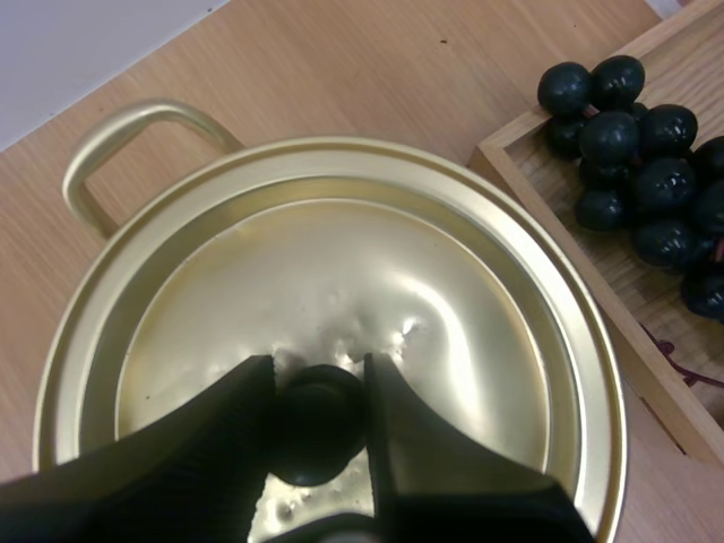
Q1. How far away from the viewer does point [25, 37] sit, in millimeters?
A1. 230 millimeters

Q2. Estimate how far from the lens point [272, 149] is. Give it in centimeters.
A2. 14 centimeters

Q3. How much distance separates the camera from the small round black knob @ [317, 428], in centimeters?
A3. 11 centimeters

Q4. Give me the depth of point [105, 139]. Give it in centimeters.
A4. 12 centimeters

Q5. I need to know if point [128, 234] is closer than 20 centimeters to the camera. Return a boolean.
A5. true

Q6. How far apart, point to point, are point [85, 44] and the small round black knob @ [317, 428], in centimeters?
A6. 23 centimeters

